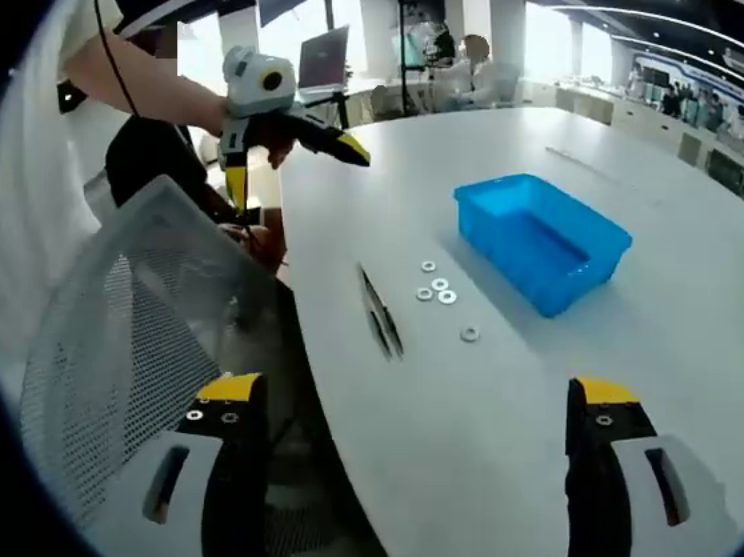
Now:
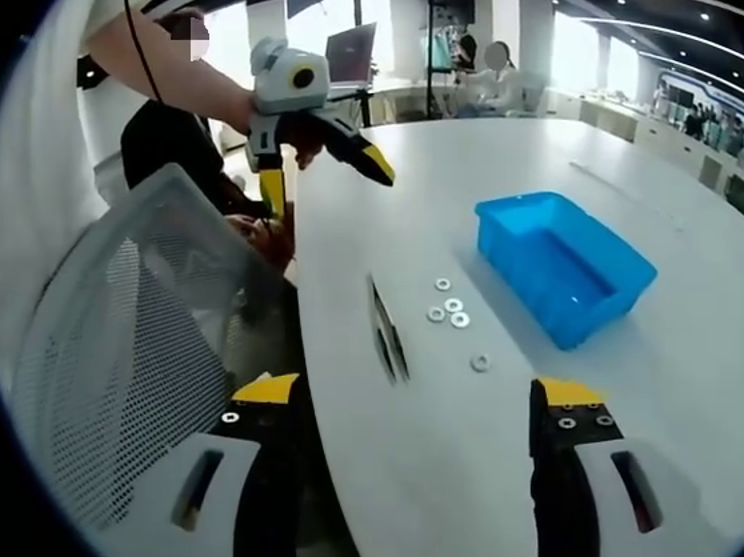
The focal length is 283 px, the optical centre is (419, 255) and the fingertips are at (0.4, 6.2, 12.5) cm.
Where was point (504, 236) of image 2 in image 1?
[484, 218]
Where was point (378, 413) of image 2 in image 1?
[377, 391]
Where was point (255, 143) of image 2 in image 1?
[224, 144]
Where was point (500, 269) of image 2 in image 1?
[482, 249]
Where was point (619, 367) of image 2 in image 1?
[603, 331]
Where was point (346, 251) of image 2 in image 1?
[334, 242]
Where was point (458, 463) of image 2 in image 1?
[458, 432]
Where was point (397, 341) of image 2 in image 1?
[390, 321]
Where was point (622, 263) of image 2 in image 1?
[597, 233]
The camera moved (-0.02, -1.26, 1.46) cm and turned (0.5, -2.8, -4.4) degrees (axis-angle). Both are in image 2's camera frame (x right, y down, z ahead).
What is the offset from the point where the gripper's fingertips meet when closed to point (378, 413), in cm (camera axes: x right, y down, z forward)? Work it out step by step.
Same point in image 1: (377, 391)
Lens distortion: too large to triangulate
Estimated depth ≈ 16.5 cm
Right of the camera ≈ -2.7 cm
Down from the camera ≈ 10.5 cm
From the fingertips = (right, down, depth) - fingertips = (-2.7, 10.5, 16.5) - (0.4, 6.2, 12.5) = (-3.1, 4.3, 4.0) cm
Between the fingers? no
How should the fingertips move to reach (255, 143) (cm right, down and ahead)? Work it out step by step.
Same point in image 1: (224, 144)
Lens distortion: too large to triangulate
Estimated depth ≈ 21.7 cm
Right of the camera ≈ -15.3 cm
Down from the camera ≈ -10.5 cm
From the fingertips = (right, down, depth) - fingertips = (-15.3, -10.5, 21.7) - (0.4, 6.2, 12.5) = (-15.7, -16.7, 9.2) cm
Between the fingers? no
